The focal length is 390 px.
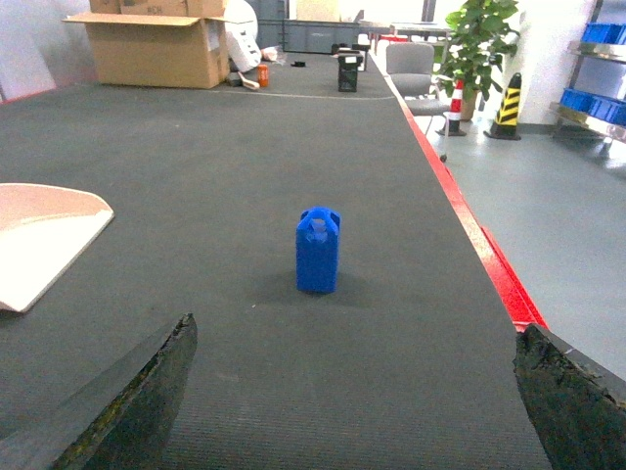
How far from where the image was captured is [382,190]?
742 mm

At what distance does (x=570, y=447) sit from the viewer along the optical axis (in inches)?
3.18

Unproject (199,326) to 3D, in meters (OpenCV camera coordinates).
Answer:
(-0.128, 0.087, 0.407)

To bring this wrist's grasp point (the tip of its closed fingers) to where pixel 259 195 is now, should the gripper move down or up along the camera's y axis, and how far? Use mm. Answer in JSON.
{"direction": "up", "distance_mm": 109}

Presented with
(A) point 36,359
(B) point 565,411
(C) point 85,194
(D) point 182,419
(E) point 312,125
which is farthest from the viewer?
(E) point 312,125

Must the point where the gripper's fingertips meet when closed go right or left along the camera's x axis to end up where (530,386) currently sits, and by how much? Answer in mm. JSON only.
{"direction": "right", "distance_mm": 40}

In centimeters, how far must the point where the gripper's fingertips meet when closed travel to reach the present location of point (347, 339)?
30.4

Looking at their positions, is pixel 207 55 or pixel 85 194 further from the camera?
pixel 207 55

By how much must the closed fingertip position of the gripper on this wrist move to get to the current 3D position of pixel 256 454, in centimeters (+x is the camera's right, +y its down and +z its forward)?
(-5.9, 14.1, 19.8)

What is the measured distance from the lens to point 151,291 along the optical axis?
17.90 inches

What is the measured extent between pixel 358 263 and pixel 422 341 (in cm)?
14.9

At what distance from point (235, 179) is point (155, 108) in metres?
0.710

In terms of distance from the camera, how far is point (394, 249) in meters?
0.552

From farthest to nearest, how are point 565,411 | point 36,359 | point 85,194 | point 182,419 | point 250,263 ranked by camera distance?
1. point 85,194
2. point 250,263
3. point 36,359
4. point 182,419
5. point 565,411

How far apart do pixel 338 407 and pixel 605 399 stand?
0.284m

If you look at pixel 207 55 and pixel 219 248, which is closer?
pixel 219 248

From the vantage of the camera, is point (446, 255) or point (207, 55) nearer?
point (446, 255)

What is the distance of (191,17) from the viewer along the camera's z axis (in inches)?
58.15

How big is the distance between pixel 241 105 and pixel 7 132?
2.177 ft

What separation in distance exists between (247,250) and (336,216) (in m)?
0.156

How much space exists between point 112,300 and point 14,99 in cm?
134.6

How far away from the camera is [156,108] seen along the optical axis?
1.278m

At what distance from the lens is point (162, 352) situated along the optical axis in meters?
0.082

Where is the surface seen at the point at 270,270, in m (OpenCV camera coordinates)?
(-0.065, 0.035, 0.495)

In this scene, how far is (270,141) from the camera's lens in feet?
3.253

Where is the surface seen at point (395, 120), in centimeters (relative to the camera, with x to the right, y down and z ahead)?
(22.7, -37.6, 120.1)

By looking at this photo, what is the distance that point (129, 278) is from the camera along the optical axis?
47.4 centimetres
